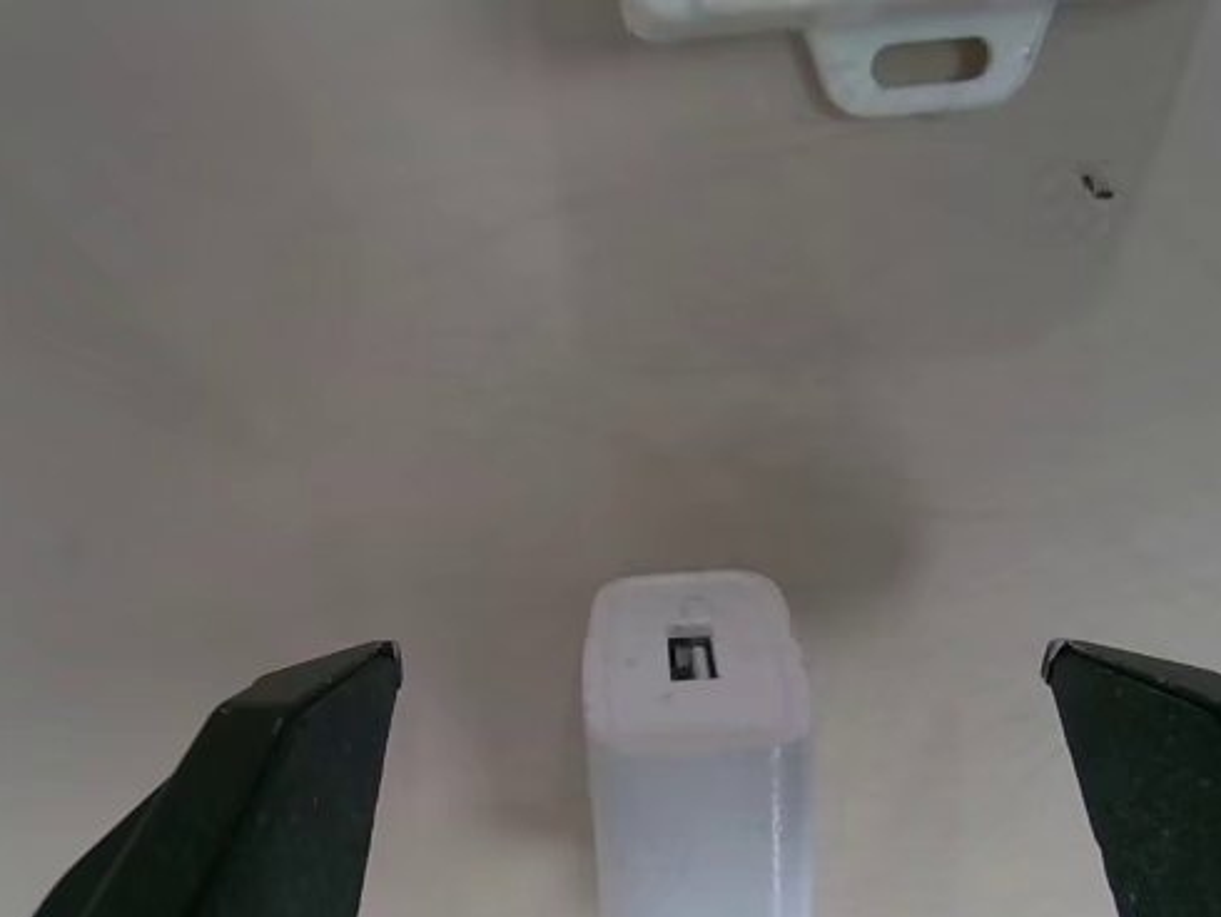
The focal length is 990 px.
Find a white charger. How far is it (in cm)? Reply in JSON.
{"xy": [698, 850], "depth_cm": 9.7}
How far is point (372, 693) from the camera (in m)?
0.09
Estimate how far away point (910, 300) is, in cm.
10.7
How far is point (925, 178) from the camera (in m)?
0.10
